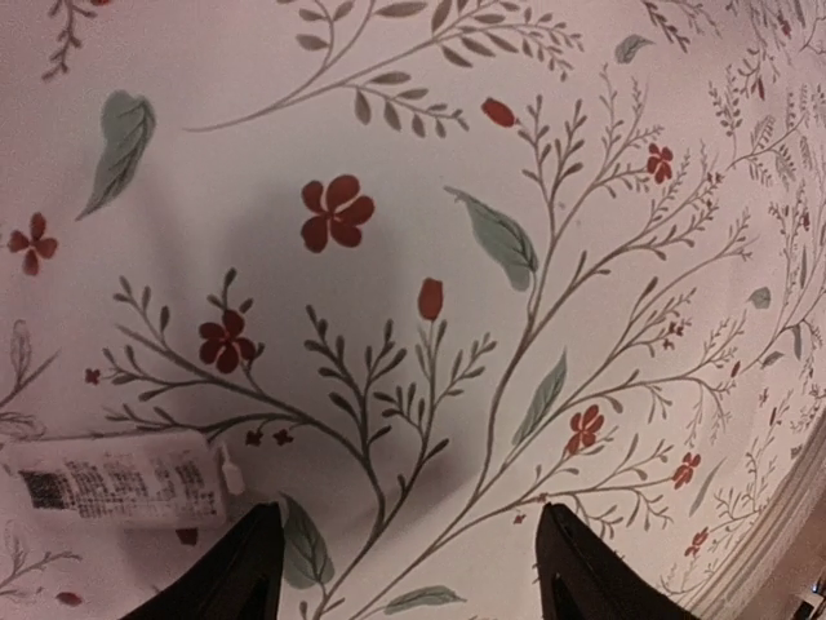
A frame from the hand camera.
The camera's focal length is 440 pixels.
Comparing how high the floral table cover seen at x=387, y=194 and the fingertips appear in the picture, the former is higher.
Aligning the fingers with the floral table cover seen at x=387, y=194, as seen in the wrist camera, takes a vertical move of 2.7 inches up.
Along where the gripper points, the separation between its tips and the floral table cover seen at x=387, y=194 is 1.3 inches.
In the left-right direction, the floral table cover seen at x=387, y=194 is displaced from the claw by 0.2 inches left.
